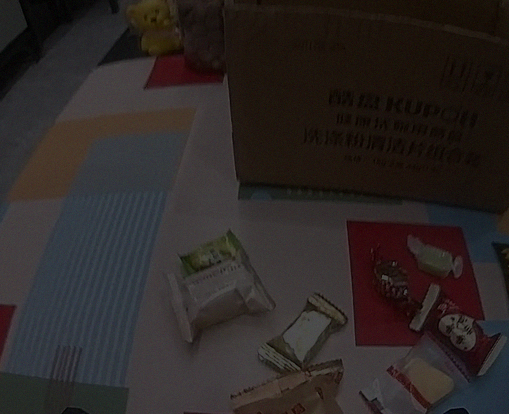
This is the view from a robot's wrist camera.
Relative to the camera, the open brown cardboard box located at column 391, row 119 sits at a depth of 0.269 m.
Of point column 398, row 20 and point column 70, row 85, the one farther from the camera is point column 70, row 85.
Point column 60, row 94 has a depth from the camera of 1.348 m.
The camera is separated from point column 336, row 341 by 0.248 m.
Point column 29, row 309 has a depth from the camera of 0.277 m.
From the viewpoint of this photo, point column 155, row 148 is 0.392 m away.
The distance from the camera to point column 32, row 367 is 0.244 m.
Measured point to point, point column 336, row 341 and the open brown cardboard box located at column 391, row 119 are 0.152 m apart.
